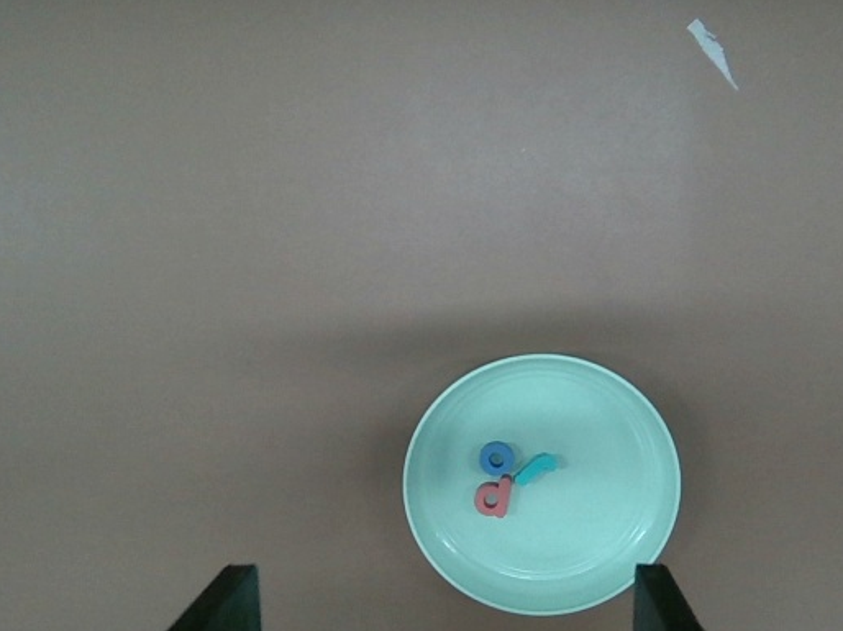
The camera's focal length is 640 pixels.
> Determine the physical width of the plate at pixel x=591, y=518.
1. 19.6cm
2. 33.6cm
1. 19.6cm
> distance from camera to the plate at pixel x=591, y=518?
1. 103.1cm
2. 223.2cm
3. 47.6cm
3. 47.6cm
